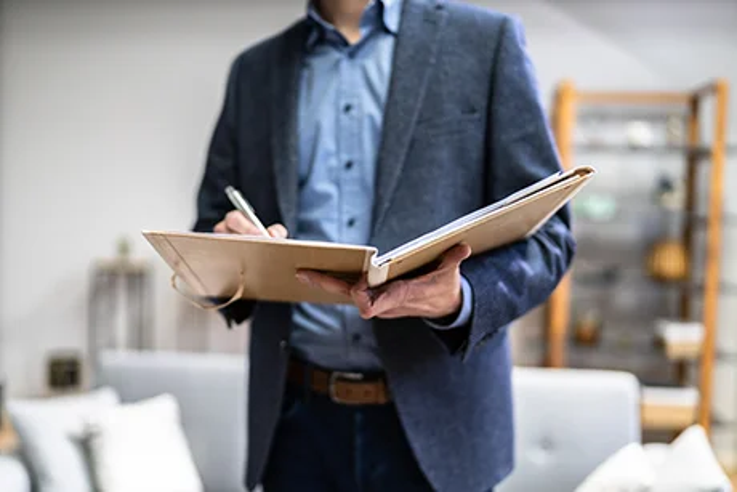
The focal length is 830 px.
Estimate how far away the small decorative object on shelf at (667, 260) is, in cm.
398.4
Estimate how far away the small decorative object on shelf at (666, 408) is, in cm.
369.1
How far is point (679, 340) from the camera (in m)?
3.85
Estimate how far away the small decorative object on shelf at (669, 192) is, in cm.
399.4
